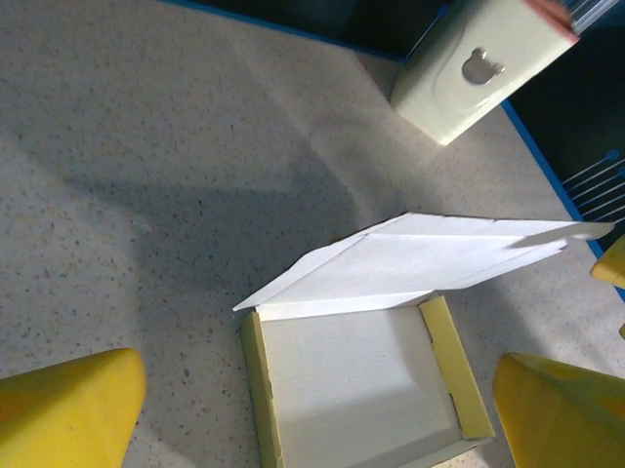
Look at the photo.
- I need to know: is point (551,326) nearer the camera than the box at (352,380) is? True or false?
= False.
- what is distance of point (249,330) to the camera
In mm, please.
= 276
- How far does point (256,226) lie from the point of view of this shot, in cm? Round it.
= 35
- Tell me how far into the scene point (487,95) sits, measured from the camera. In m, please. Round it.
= 0.50
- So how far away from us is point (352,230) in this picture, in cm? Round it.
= 40
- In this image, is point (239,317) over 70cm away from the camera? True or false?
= False.
